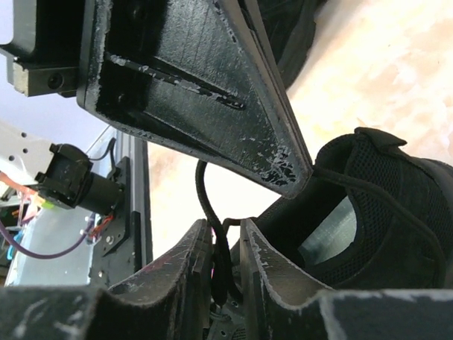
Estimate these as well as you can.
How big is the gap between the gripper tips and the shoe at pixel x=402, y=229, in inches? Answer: 3.1
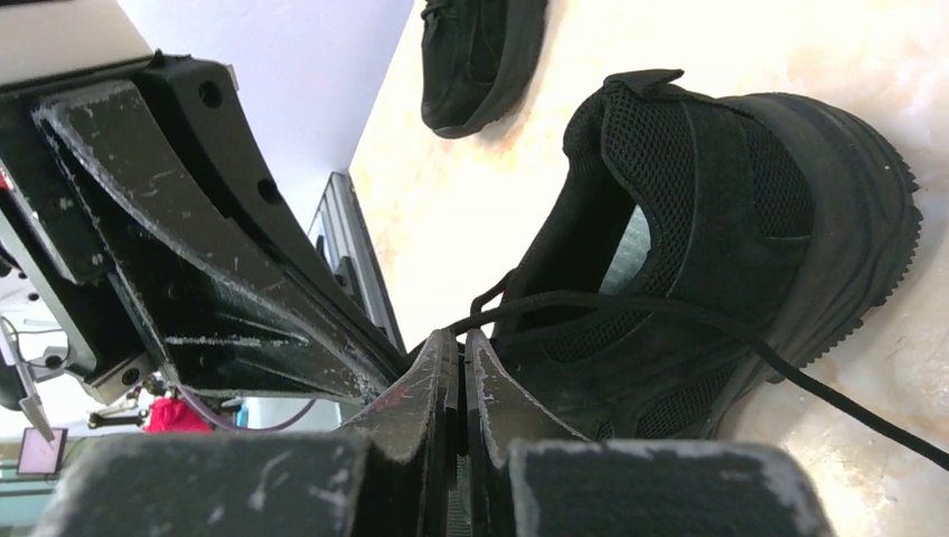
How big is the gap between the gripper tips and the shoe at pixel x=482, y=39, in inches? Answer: 11.1
